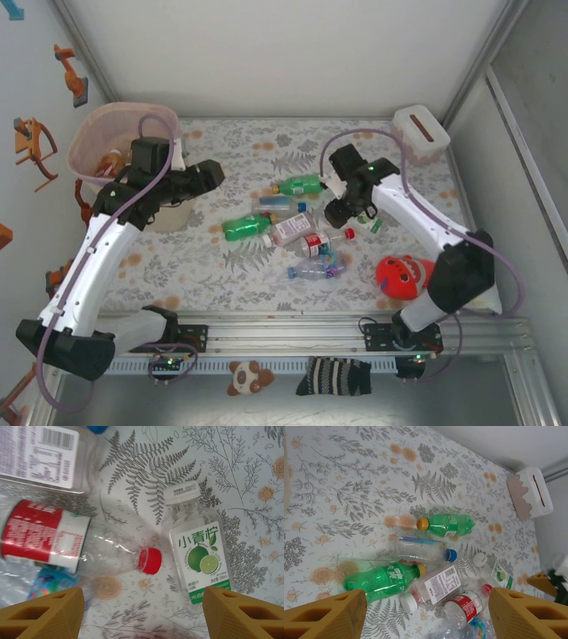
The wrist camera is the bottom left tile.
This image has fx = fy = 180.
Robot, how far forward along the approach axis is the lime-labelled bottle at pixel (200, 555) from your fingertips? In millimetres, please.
97 millimetres

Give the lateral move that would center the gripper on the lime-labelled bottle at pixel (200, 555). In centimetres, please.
right: 6.4 centimetres

